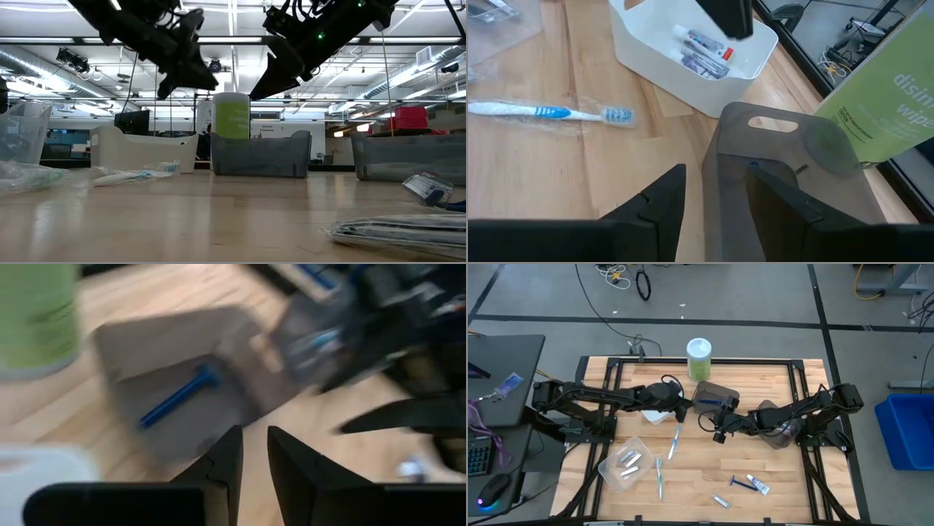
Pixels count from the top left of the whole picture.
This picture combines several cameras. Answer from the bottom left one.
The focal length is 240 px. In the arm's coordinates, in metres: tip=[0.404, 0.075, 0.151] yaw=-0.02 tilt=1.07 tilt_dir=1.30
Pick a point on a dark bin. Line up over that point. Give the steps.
Dark bin: at (182, 373)
Spot straight below the gripper: (176, 510)
Error right in the image ~ -0.020 m (measured in the arm's xy plane; from this camera angle, the point appears right of the landing spot)
Error up in the image ~ 0.162 m
Image right, in the arm's axes = (cos(yaw), sin(yaw)) = (cos(-0.02), sin(-0.02)) = (1.000, -0.020)
Image up, in the arm's axes = (-sin(yaw), cos(yaw)) = (0.020, 1.000)
Move = error right * image right + error up * image up = -0.020 * (1.000, -0.020) + 0.162 * (0.020, 1.000) = (-0.017, 0.162) m
New position = tip + move = (0.404, 0.075) + (-0.017, 0.162) = (0.387, 0.237) m
Distance to move = sqrt((-0.017)**2 + 0.162**2) = 0.163 m
Lined up already (within 0.02 m)? 0.163 >= 0.02, so no
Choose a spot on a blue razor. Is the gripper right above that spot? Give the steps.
Blue razor: at (175, 396)
Spot straight below the gripper: (176, 510)
Error right in the image ~ -0.024 m
Error up in the image ~ 0.113 m
Image right, in the arm's axes = (cos(yaw), sin(yaw)) = (cos(-0.02), sin(-0.02)) = (1.000, -0.020)
Image up, in the arm's axes = (-sin(yaw), cos(yaw)) = (0.020, 1.000)
Move = error right * image right + error up * image up = -0.024 * (1.000, -0.020) + 0.113 * (0.020, 1.000) = (-0.022, 0.113) m
New position = tip + move = (0.404, 0.075) + (-0.022, 0.113) = (0.382, 0.188) m
Distance to move = sqrt((-0.022)**2 + 0.113**2) = 0.115 m
Lined up (within 0.02 m)? 0.115 >= 0.02, so no
